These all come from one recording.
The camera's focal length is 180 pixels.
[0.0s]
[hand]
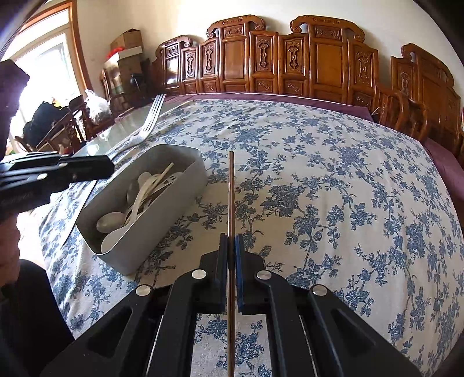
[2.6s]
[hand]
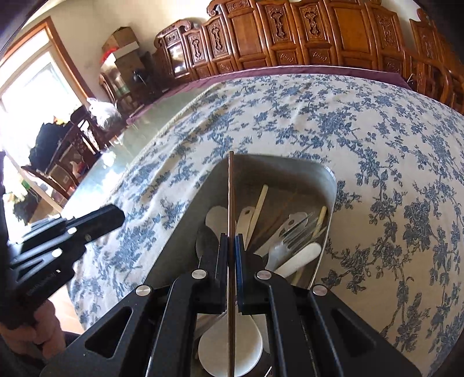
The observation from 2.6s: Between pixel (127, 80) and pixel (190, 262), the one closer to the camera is pixel (190, 262).
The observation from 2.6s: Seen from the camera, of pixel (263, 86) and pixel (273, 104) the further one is pixel (263, 86).
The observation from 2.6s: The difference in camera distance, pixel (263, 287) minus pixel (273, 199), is -11.8 centimetres.
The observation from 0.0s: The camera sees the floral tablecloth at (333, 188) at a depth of 24.6 centimetres.
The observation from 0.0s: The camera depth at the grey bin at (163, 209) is 21.0 centimetres.
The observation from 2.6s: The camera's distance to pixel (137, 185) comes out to 33.0 centimetres.
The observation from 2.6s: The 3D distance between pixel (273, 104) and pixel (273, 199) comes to 25.9 centimetres.
